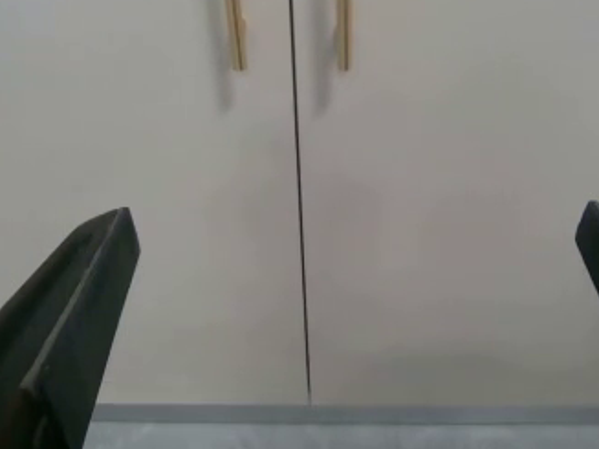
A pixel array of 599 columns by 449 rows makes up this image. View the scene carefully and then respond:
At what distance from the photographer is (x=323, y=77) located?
474mm

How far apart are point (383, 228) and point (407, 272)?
2.39 inches

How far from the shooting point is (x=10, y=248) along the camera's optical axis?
1.923 feet

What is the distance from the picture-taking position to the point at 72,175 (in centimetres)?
53.6

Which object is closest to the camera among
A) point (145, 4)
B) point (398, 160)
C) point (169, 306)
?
point (145, 4)

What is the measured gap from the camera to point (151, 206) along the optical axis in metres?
0.552

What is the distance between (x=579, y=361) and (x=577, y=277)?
0.131 metres

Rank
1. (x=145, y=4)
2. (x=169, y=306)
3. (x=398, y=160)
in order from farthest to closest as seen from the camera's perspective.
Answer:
1. (x=169, y=306)
2. (x=398, y=160)
3. (x=145, y=4)

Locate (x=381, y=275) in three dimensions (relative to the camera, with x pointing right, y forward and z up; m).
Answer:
(0.081, 0.592, -0.051)

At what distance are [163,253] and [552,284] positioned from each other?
0.388m

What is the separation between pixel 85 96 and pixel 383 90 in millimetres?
241

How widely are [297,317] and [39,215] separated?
0.272 meters

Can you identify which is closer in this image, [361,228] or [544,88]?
[544,88]

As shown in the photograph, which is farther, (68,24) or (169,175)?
(169,175)

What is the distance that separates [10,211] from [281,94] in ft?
0.925

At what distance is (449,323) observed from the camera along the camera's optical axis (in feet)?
2.062

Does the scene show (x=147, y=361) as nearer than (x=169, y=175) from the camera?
No

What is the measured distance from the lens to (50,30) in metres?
0.460

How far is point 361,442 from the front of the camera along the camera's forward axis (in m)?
0.787

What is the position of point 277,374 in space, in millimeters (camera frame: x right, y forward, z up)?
(-26, 687, -174)

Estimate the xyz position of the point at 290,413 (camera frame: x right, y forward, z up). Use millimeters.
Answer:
(-13, 809, -259)

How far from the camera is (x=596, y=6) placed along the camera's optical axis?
17.04 inches

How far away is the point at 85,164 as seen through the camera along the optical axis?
528mm
